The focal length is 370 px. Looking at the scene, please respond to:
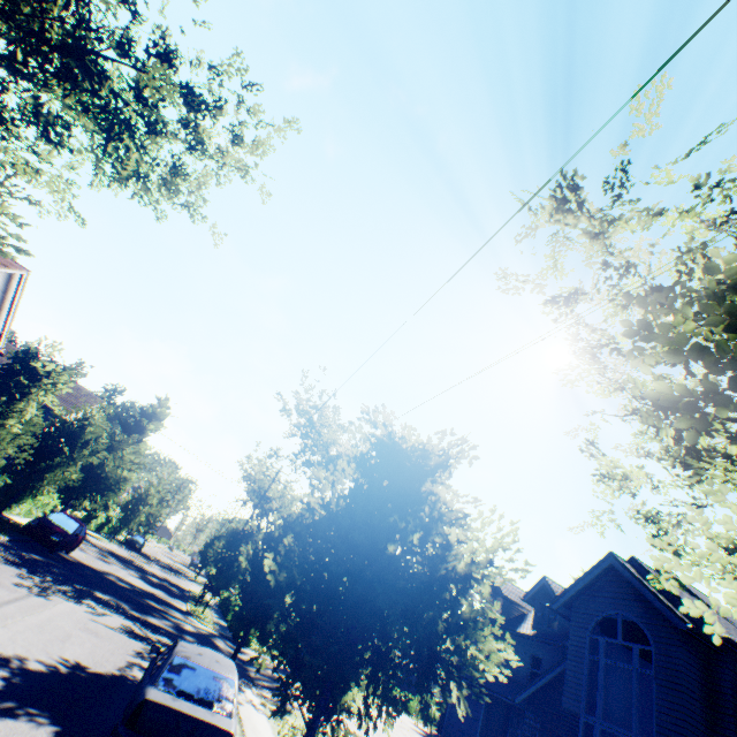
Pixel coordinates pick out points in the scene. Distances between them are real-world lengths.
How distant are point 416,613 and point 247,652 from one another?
21.9m

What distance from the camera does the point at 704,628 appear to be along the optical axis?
155 centimetres

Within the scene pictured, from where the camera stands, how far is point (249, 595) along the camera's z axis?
12047 mm

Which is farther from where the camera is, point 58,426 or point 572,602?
point 58,426

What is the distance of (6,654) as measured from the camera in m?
7.42

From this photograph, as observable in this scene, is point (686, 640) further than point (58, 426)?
No

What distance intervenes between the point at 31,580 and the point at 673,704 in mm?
20844

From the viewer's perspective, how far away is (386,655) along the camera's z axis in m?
5.46

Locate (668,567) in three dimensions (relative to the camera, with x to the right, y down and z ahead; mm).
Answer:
(1371, 908, 1685)

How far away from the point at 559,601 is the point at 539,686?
616cm

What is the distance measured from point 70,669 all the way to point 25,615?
2.77m

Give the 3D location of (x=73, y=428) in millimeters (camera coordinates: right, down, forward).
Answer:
(-14591, 2986, 18203)

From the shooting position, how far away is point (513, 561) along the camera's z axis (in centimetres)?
571

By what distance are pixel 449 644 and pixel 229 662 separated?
5.01 metres

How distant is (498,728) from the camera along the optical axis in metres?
21.4

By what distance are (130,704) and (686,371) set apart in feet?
28.8

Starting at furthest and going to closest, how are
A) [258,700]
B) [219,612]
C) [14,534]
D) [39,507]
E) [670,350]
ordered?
1. [219,612]
2. [39,507]
3. [14,534]
4. [258,700]
5. [670,350]

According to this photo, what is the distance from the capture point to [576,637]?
47.1 feet

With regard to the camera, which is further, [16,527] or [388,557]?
[16,527]

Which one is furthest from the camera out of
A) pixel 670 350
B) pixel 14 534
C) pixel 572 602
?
pixel 14 534

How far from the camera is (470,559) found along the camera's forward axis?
18.2 ft

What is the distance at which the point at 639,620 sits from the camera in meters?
12.8

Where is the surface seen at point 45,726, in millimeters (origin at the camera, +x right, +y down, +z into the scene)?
(-5290, 5856, 6035)
